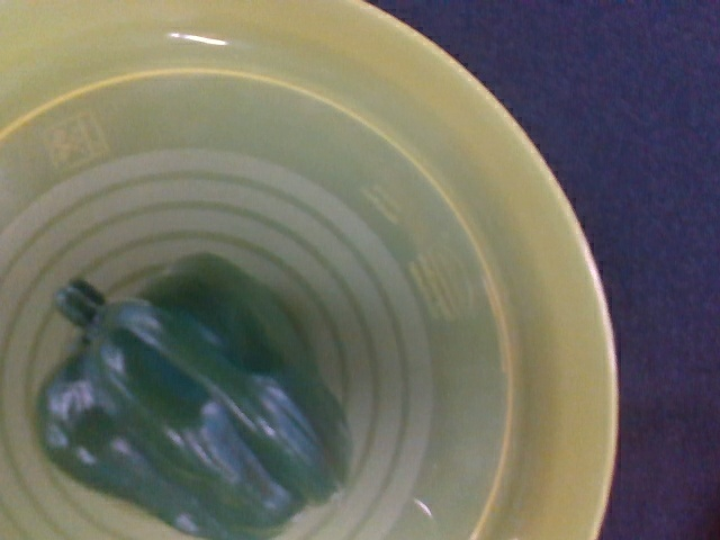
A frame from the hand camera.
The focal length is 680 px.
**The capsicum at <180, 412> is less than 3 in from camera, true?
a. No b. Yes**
a. No

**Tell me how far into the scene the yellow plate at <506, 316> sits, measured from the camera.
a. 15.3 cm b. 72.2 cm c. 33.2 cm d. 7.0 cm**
a. 15.3 cm

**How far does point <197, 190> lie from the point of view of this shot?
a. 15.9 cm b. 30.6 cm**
a. 15.9 cm

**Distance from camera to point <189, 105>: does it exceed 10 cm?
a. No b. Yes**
b. Yes

